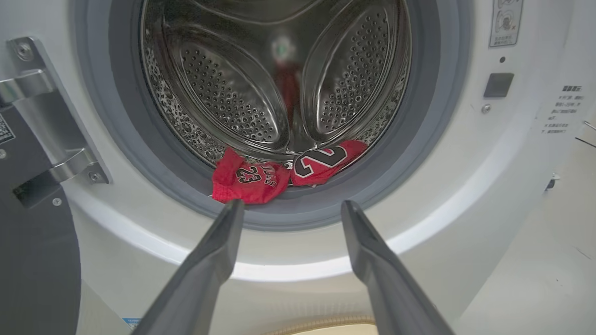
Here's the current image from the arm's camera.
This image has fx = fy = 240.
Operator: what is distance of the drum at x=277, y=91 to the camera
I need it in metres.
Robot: 0.547 m.
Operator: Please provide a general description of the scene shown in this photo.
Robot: The photo looks into the open door of a white front-loading washing machine with a shiny metal drum. Red fabric with black and white numbers lies at the bottom of the opening. Two dark gripper fingers extend into view from the bottom of the picture.
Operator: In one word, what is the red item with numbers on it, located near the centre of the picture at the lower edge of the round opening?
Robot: Clothing
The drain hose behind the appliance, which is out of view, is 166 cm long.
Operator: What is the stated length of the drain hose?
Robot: The drain hose is stated to be 166 cm long.
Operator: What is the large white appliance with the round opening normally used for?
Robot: Washing laundry
